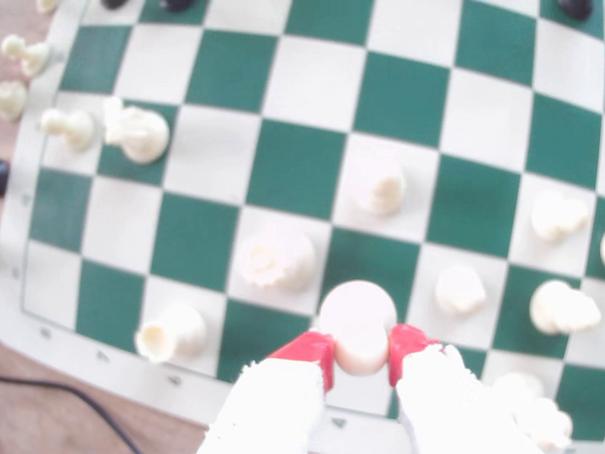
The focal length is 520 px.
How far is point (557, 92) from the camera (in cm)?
20.5
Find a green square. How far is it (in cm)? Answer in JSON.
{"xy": [403, 92], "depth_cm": 20.8}
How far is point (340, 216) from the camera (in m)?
0.21
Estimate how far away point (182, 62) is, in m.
0.21
